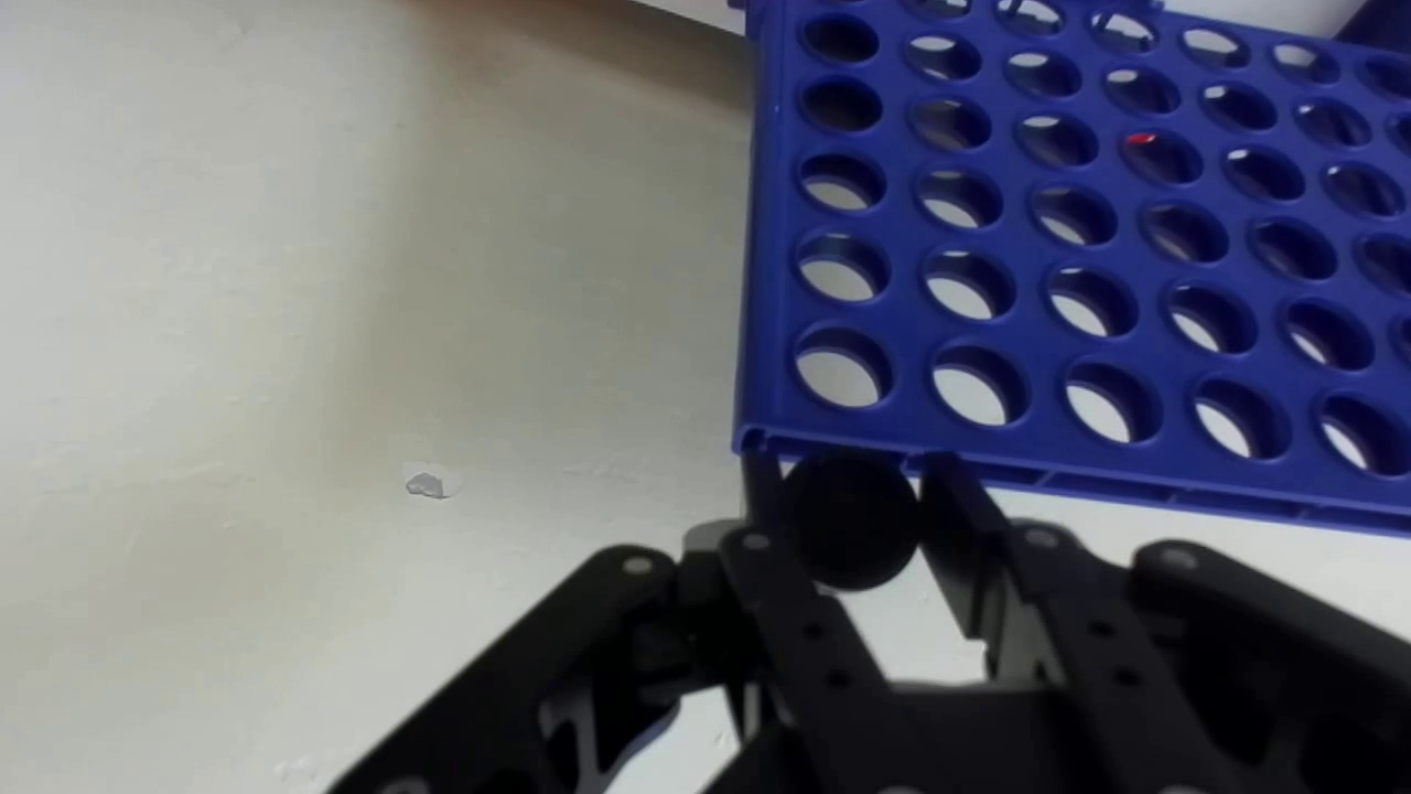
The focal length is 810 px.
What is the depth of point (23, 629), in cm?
22.7
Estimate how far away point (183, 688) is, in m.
0.23
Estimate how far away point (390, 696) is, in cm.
24.6
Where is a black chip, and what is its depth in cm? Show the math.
Position in the image: (850, 532)
Edge pixels: (842, 450), (863, 590)
Apparent size = √((863 − 842)² + (590 − 450)²) = 142 px
True size ≈ 2.9 cm
Depth = focal length × true size / apparent size = 810 × 2.9 / 142 = 16.5 cm
